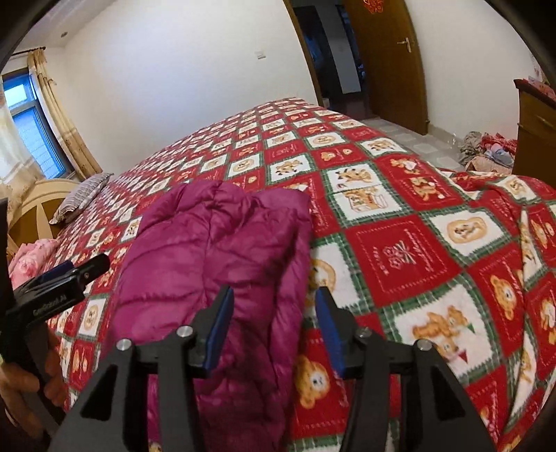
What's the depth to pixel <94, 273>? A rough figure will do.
about 13 centimetres
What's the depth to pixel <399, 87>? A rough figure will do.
about 149 centimetres
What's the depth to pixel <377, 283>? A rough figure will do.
about 17 centimetres
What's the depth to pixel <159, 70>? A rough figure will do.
about 141 centimetres
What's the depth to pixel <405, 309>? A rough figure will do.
about 15 centimetres
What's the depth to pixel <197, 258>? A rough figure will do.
about 17 centimetres
